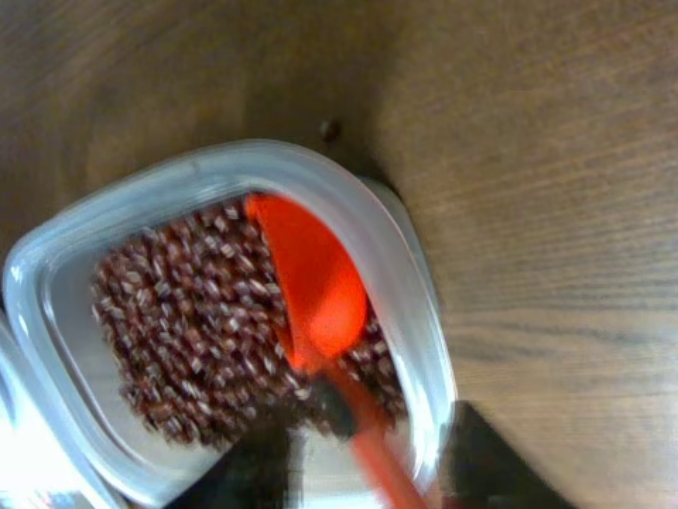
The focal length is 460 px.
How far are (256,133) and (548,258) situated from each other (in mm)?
128

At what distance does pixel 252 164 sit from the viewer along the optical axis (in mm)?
118

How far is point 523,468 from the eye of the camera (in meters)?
0.063

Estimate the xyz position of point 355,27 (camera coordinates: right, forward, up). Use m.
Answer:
(0.006, 0.165, 0.082)

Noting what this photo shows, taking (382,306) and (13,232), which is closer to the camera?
(382,306)

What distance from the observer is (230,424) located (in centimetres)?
18.8

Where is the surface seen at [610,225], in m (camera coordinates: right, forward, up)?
(0.093, 0.149, 0.010)

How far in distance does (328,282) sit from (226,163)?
45mm

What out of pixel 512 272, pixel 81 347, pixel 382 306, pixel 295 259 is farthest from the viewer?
pixel 81 347

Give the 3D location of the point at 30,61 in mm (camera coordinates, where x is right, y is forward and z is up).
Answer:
(-154, 241, 96)

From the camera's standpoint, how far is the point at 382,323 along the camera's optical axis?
4.57 inches

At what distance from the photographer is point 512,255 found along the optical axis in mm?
167

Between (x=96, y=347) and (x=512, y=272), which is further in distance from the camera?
(x=96, y=347)

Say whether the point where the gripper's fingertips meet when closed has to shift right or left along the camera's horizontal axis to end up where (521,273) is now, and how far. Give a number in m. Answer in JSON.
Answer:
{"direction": "right", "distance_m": 0.061}

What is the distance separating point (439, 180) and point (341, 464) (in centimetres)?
10.6

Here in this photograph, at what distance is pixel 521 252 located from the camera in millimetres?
165

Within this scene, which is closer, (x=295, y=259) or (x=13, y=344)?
(x=295, y=259)

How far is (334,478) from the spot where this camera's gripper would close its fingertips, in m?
0.069

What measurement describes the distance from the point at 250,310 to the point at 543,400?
122 millimetres

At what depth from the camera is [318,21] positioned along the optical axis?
6.71 inches

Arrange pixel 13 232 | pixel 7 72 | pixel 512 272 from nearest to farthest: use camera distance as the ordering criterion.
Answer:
pixel 512 272 → pixel 7 72 → pixel 13 232

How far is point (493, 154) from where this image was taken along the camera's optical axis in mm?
158

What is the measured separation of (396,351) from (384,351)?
34 mm

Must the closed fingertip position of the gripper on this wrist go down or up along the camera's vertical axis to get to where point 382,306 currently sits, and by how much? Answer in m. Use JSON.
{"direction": "up", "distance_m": 0.022}

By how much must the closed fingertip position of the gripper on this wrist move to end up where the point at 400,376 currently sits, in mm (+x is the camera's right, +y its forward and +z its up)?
(8, 23, 3)

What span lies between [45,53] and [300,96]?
142 millimetres

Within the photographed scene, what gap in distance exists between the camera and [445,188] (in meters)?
0.170
